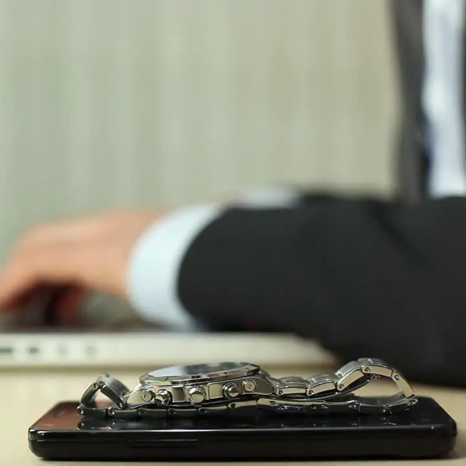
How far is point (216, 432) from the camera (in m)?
0.661
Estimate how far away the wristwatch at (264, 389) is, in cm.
67.5
